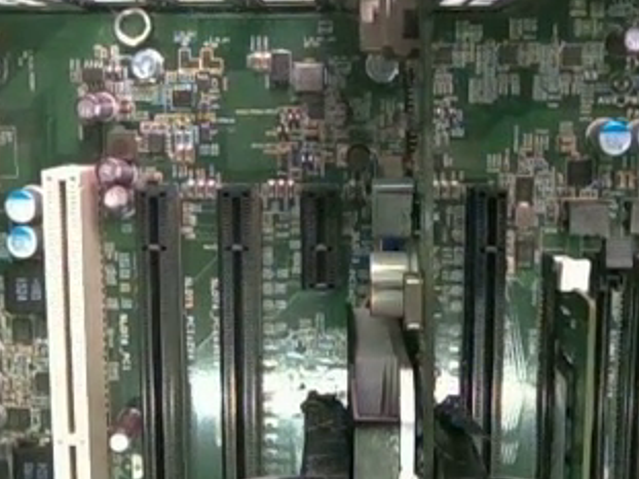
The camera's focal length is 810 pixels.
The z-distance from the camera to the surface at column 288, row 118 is 20.1 cm.
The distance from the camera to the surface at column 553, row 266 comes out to 19.5 cm.
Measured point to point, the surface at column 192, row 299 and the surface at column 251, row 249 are 2.0 cm apart.
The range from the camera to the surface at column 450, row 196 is 20.1 cm.
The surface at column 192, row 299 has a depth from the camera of 21.0 cm.
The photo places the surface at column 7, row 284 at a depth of 21.0 cm.
